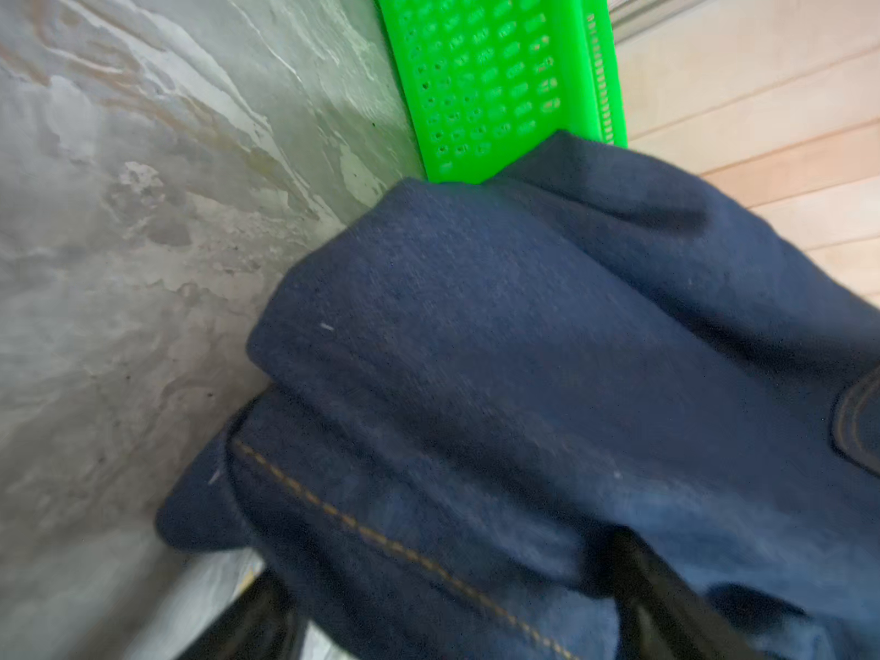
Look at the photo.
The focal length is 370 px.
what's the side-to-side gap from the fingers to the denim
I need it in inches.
Right by 1 inch.
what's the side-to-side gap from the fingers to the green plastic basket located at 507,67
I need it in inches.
Right by 1 inch.
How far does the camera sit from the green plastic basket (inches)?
6 inches.
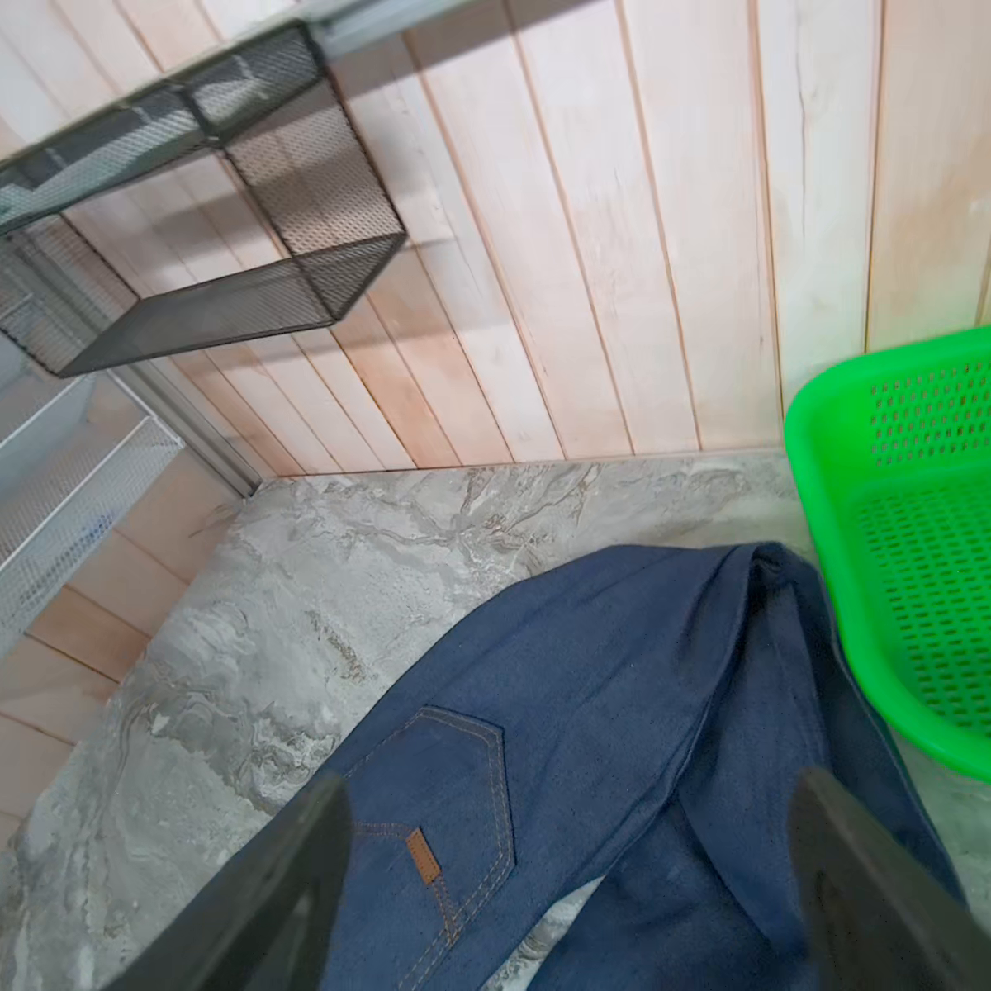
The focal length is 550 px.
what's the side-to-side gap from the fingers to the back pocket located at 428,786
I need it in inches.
Left by 3 inches.
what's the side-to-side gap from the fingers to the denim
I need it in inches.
Right by 1 inch.
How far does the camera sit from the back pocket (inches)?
14 inches.
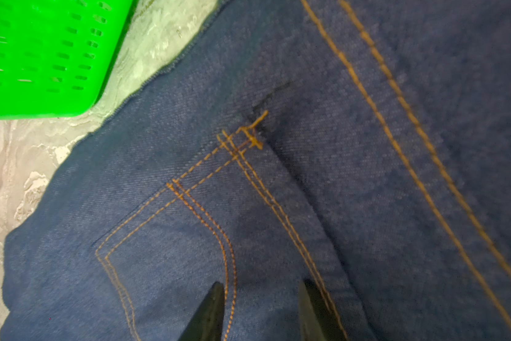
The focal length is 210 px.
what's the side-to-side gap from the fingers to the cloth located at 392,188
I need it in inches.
Right by 2 inches.
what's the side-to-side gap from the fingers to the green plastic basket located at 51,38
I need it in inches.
Left by 4 inches.
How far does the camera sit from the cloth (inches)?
3 inches.
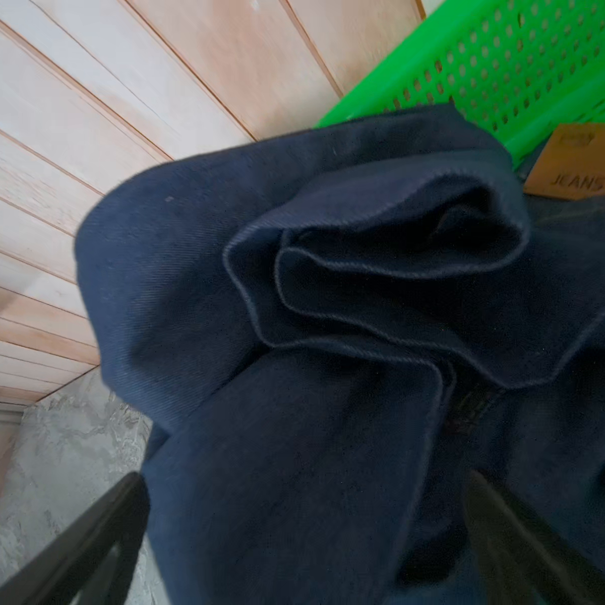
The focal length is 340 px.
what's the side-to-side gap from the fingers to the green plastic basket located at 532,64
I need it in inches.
Right by 6 inches.
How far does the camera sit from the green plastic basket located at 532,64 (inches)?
8 inches.
